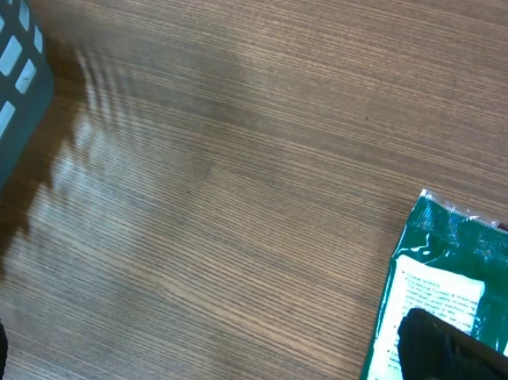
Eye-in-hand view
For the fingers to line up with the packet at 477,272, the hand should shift 0.172 m right.
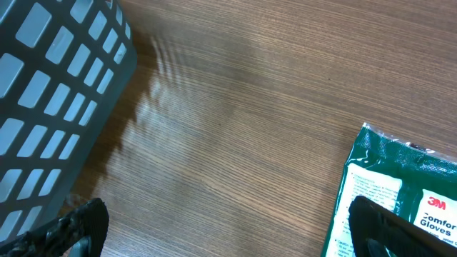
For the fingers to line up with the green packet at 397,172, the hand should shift 0.172 m right.
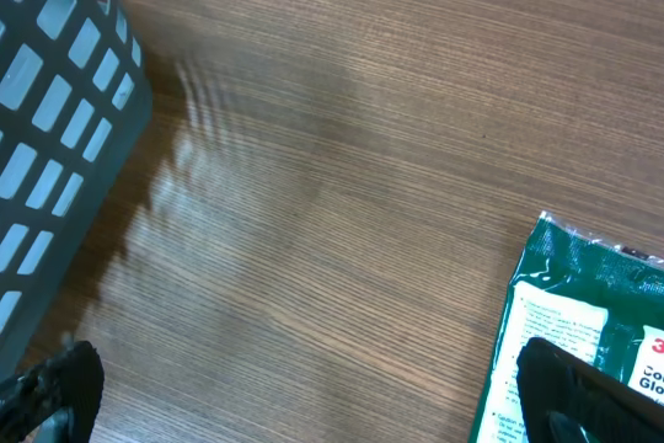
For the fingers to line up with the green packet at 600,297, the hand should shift 0.172 m right.
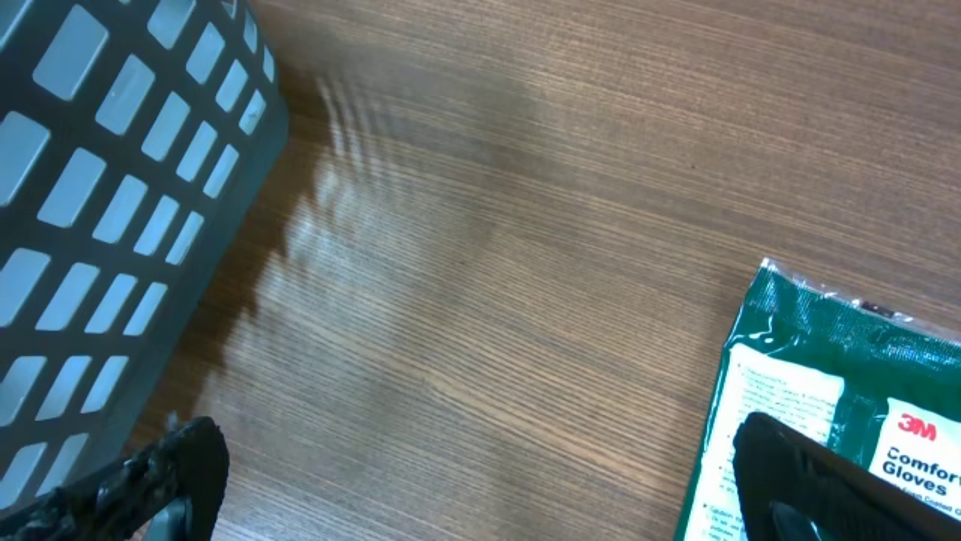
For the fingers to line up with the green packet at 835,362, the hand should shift 0.172 m right.
